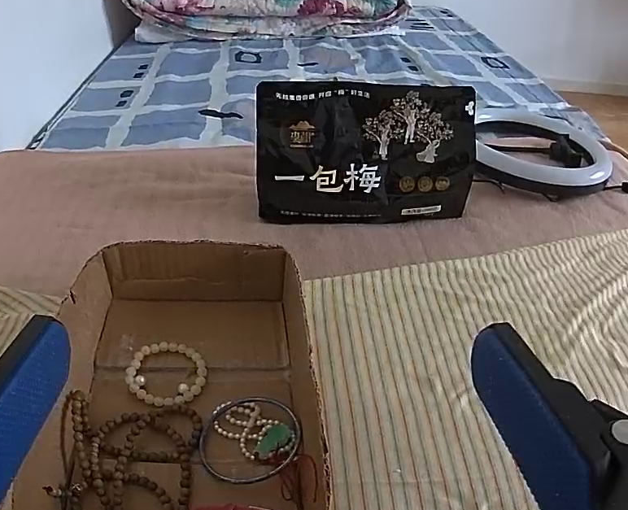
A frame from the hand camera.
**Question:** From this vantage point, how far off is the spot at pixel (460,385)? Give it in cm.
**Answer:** 38.0 cm

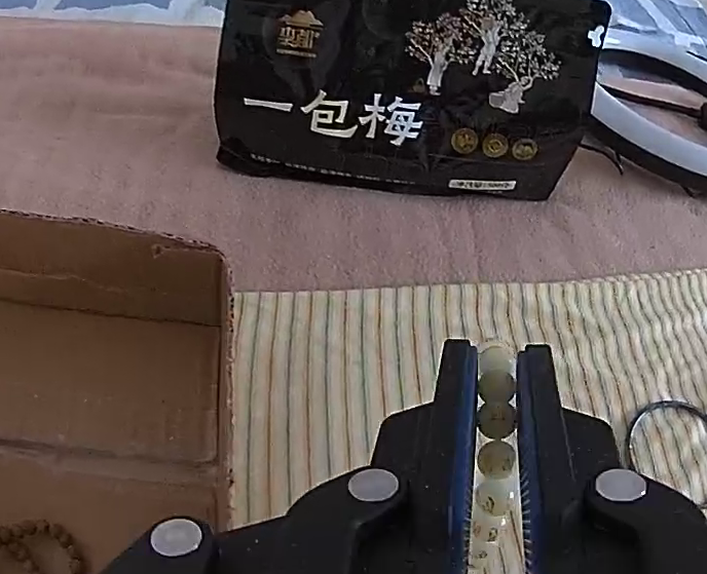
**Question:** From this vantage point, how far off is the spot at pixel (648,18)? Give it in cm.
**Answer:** 71.2 cm

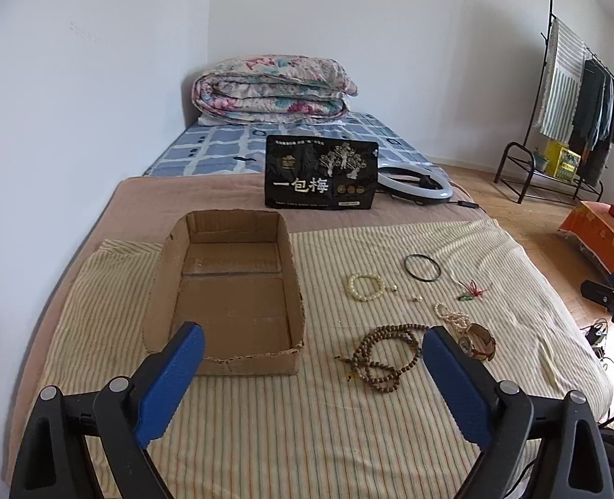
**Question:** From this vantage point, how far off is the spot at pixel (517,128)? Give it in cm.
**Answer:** 173.8 cm

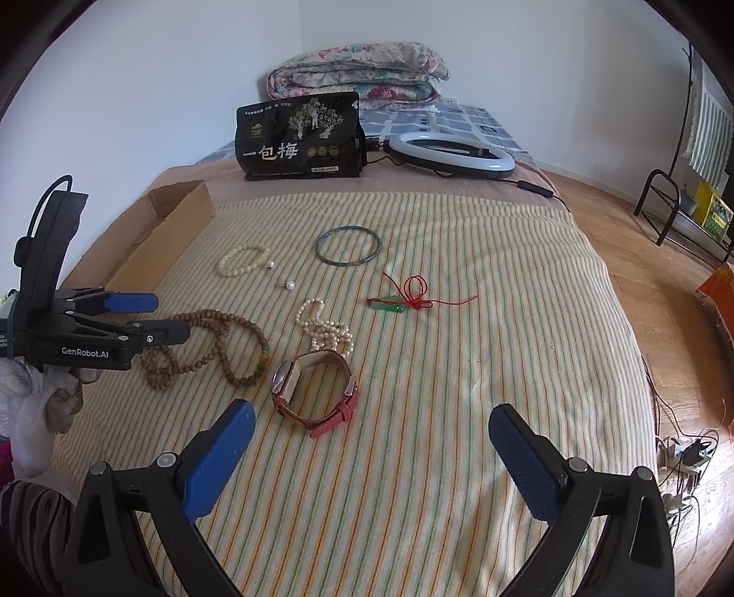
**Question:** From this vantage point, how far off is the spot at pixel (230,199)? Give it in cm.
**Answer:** 41.1 cm

